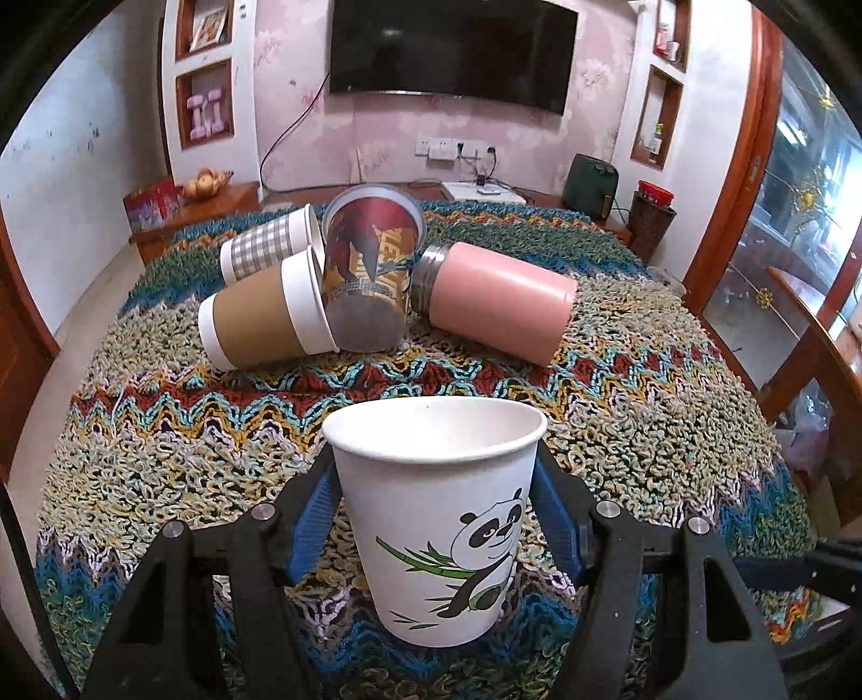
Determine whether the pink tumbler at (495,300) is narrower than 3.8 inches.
Yes
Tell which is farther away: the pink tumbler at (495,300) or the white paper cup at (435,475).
Probably the pink tumbler.
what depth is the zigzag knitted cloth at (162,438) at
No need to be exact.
Estimated at 6 inches.
